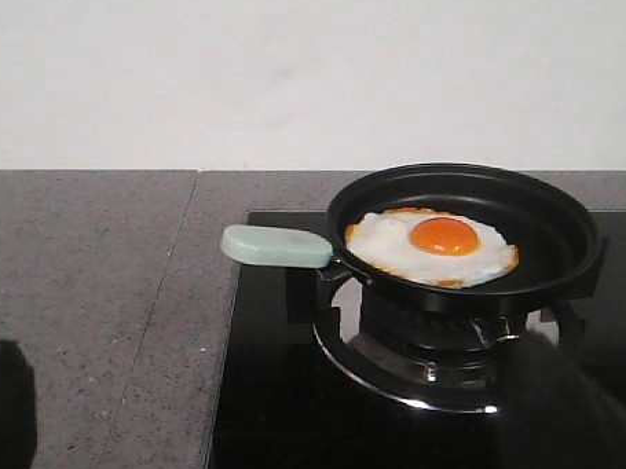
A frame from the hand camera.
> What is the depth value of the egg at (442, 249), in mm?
Around 423 mm.
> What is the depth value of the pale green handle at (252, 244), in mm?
Around 355 mm.
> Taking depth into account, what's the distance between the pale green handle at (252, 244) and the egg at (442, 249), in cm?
Straight line: 13.4 cm.
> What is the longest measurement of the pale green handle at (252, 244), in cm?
close to 6.2 cm
